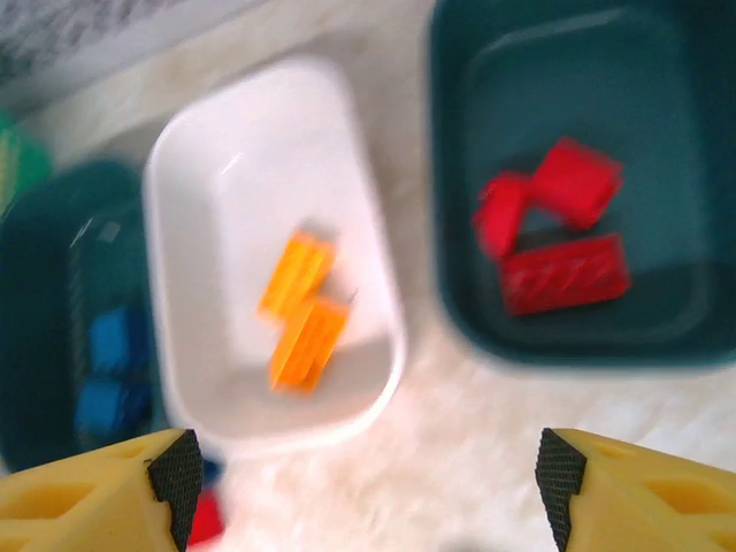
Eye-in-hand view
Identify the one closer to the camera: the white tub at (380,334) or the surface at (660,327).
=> The surface at (660,327)
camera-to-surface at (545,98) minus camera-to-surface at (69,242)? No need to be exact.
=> -12 cm
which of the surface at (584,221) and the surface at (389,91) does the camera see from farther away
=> The surface at (389,91)
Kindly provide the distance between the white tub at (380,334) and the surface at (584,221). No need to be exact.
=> 15 cm
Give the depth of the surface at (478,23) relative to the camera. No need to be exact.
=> 30 cm
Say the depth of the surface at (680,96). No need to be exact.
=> 28 cm
